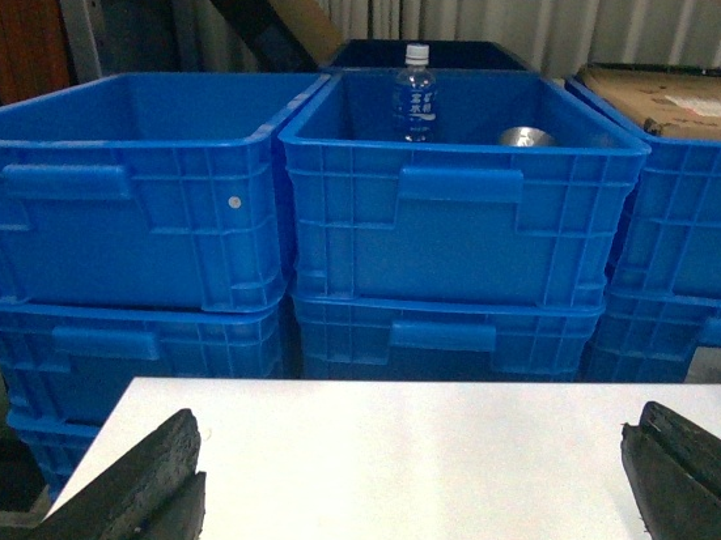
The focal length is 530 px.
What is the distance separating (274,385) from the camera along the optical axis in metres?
0.488

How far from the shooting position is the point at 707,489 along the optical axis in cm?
7.9

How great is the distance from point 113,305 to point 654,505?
1.647 feet

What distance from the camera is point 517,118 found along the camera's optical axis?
0.813 meters

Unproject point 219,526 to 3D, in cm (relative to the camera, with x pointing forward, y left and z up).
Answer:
(35.7, 9.7, -17.7)

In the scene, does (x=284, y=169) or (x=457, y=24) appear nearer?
(x=284, y=169)

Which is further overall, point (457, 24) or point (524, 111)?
point (457, 24)

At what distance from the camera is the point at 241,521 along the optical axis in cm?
36.1

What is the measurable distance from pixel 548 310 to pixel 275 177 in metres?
0.285

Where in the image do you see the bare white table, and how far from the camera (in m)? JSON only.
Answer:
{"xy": [401, 493], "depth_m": 0.380}

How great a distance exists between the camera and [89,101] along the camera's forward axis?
0.691m

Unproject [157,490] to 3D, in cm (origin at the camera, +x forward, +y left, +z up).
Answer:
(8.1, 3.2, -3.4)

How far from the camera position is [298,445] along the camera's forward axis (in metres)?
0.422

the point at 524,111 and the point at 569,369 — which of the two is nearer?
the point at 569,369

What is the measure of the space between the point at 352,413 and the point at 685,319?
1.178ft

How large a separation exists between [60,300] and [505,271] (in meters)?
0.420

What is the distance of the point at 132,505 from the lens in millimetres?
75

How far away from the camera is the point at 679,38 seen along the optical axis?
1.784 metres
